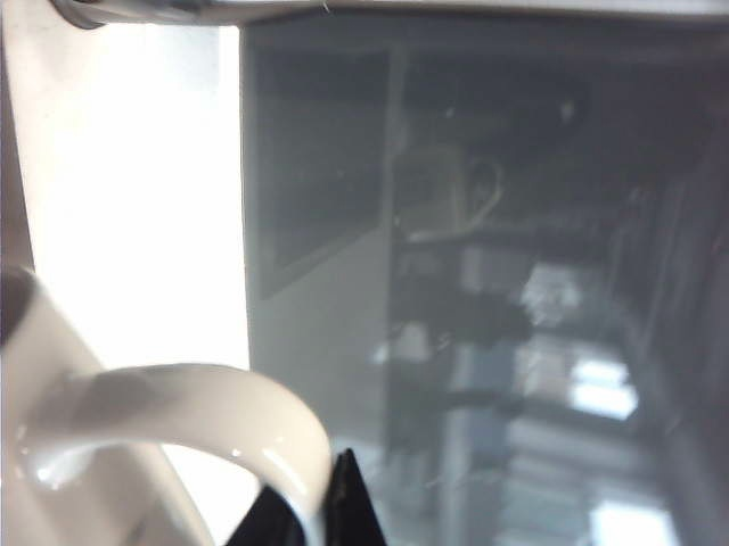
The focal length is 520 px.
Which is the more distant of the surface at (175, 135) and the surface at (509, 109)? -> the surface at (175, 135)
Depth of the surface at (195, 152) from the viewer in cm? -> approx. 34.4 cm
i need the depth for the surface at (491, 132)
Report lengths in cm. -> approx. 30.2 cm
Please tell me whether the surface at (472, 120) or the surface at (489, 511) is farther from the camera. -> the surface at (489, 511)
